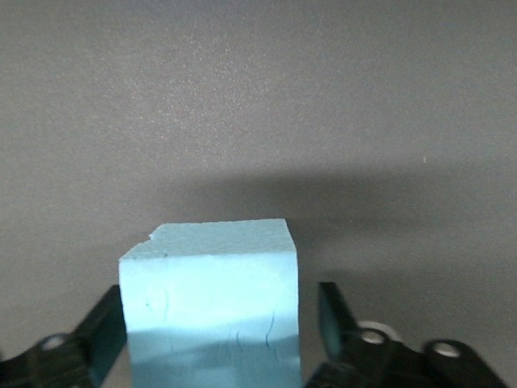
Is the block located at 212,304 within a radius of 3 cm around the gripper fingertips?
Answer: nope
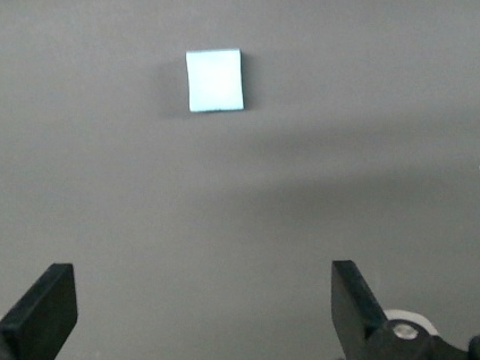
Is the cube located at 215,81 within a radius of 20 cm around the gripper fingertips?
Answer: nope
